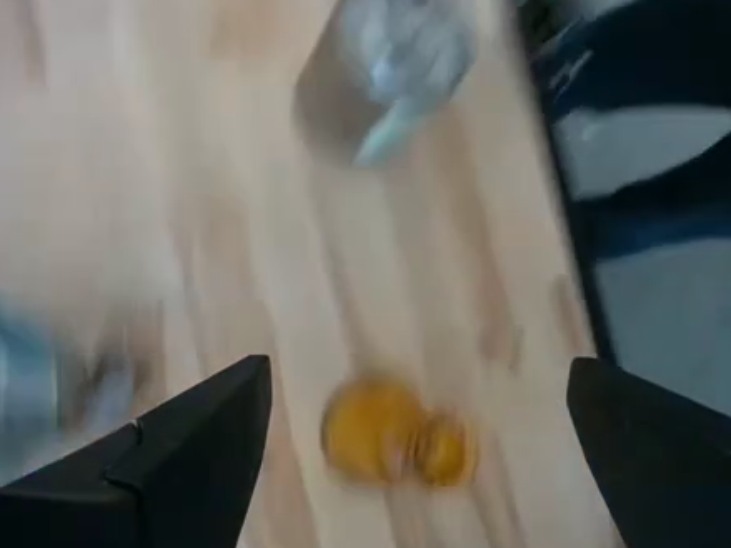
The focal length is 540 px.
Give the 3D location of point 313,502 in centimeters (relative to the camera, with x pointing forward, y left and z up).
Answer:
(32.7, 3.2, -14.0)

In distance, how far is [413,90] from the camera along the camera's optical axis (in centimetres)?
28.6

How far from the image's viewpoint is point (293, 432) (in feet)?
1.079

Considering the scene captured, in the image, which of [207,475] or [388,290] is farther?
[388,290]

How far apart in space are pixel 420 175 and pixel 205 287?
168 millimetres

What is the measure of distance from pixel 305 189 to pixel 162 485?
0.304m

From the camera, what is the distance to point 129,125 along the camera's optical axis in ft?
1.054

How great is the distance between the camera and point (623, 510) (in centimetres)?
8.7

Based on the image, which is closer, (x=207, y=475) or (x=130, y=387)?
(x=207, y=475)

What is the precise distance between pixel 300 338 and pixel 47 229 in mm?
155

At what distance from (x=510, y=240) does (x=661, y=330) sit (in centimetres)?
19.6

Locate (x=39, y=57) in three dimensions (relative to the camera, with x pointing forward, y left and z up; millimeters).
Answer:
(309, 186, 123)

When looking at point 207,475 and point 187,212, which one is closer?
point 207,475

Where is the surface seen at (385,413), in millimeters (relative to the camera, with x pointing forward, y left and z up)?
(318, -12, -83)

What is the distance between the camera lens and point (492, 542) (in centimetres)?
36.7

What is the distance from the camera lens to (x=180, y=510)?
0.067 metres

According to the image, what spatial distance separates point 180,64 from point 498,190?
237 millimetres

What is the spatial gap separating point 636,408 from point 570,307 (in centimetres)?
35.9

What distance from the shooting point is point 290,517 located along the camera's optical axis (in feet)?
1.051

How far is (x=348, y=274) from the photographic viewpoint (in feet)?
1.172

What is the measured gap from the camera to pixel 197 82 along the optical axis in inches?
13.35
